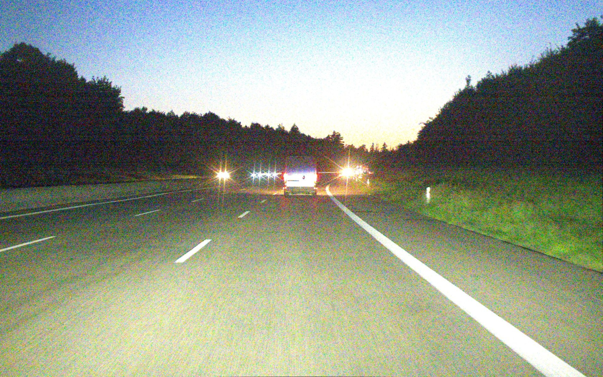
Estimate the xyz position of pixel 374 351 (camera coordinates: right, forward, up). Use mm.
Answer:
(642, 9190, -1411)

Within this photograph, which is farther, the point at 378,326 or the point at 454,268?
the point at 454,268

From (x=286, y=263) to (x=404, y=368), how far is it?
30.1 ft

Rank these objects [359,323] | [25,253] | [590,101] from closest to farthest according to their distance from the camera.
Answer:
[359,323]
[25,253]
[590,101]

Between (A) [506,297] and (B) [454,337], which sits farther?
(A) [506,297]

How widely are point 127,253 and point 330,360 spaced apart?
10913mm

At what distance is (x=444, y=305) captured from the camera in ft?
40.6

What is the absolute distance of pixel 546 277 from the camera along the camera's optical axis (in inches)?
622

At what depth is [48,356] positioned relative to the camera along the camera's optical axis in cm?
857

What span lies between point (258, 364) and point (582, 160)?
33.7 m

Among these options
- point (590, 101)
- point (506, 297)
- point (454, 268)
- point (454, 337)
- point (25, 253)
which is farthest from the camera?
point (590, 101)

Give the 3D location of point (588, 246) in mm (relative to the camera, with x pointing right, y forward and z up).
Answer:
(5420, 20192, -1156)

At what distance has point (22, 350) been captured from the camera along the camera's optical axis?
351 inches

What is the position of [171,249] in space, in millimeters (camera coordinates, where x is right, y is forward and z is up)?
(-2396, 20202, -1203)

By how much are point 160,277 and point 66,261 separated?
2.95 m

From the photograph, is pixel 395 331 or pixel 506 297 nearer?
pixel 395 331

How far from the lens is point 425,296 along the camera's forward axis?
13326mm

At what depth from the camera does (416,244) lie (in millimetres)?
22933

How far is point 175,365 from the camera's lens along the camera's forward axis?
8439mm

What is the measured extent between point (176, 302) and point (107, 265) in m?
4.68

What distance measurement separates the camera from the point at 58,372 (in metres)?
8.03

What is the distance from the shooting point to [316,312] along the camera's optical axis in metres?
11.6

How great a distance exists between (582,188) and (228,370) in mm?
28357
